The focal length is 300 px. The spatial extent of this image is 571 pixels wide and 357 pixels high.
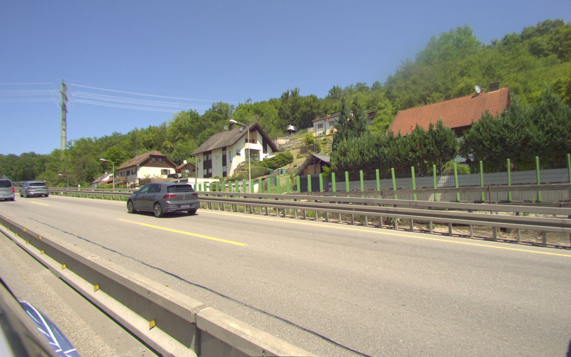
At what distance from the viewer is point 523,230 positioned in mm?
7585

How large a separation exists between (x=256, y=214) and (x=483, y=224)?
28.4ft

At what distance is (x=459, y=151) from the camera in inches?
653

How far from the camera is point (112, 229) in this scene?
980cm

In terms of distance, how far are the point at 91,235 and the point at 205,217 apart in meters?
4.47

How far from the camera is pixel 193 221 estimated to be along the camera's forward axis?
11310 millimetres

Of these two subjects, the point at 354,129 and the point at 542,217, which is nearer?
the point at 542,217

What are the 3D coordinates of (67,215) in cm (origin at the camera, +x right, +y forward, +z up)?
(-1029, 1426, -177)

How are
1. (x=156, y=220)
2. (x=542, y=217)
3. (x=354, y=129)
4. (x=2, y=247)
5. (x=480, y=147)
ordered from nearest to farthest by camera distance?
1. (x=2, y=247)
2. (x=542, y=217)
3. (x=156, y=220)
4. (x=480, y=147)
5. (x=354, y=129)

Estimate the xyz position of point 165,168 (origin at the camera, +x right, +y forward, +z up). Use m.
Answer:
(-27.73, 71.13, 2.13)

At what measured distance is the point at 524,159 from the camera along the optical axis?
46.8ft

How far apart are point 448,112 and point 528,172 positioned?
1719cm

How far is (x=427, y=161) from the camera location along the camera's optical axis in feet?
55.5

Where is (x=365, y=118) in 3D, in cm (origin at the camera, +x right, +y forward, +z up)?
(745, 2620, 507)

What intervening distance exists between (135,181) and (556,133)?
230 feet

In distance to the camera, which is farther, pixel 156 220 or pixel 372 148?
pixel 372 148

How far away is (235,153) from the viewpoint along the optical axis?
176 ft

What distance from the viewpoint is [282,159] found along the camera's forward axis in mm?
54309

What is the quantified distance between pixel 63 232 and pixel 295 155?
57.0 m

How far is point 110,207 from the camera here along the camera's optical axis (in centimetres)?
1828

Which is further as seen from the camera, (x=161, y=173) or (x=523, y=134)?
(x=161, y=173)

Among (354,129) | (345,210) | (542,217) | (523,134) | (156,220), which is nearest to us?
(542,217)

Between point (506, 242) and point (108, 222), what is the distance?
12726 millimetres
